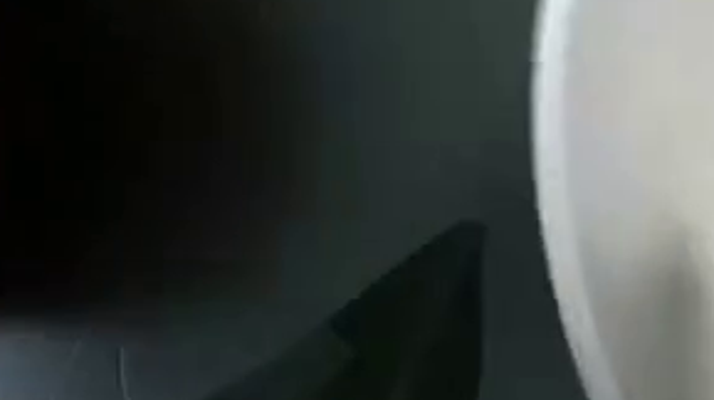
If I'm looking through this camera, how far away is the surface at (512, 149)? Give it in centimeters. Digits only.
15.2
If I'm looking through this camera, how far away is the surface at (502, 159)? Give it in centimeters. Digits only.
15.3
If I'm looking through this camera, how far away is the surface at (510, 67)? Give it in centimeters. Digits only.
15.0
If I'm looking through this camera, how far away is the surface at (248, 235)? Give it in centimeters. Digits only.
17.9
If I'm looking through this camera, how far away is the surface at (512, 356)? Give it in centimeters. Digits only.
15.8
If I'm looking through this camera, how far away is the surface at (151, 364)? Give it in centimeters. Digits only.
19.3
